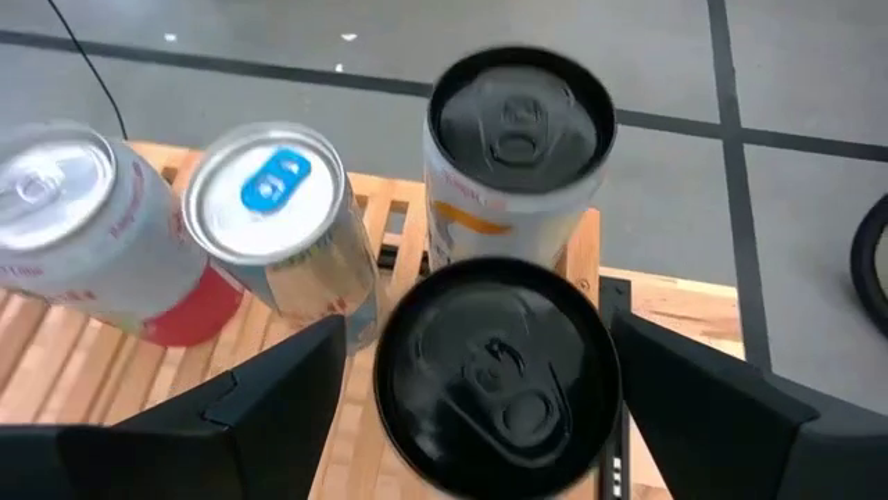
From the camera's viewpoint, would 'go right of the blue-tabbed can seen at (285, 214)' be a good hint for finding the red-and-white can seen at (70, 229)?
[A] no
[B] yes
Answer: [A]
Which side of the blue-tabbed can seen at (285, 214) do I nudge, left or right, so it ends up closer to the middle of the image?
[A] right
[B] left
Answer: [B]
If you crop this photo from the bottom edge upward, is the blue-tabbed can seen at (285, 214) the last of the two to be cut away, compared with the dark-topped can seen at (496, 375)?
[A] no
[B] yes
Answer: [B]
If depth keying removed only the more distant of the dark-topped can seen at (496, 375) and the red-and-white can seen at (70, 229), would the red-and-white can seen at (70, 229) disappear from the picture?
[A] no
[B] yes
Answer: [B]
If the arm picks up the red-and-white can seen at (70, 229) and sets it down on the dark-topped can seen at (496, 375), is its sideways motion in the image rightward?
[A] no
[B] yes
Answer: [B]
In top-left-origin pixel coordinates, is the y of the dark-topped can seen at (496, 375) minus the y of the red-and-white can seen at (70, 229) negative or positive?
[A] negative
[B] positive
Answer: [B]
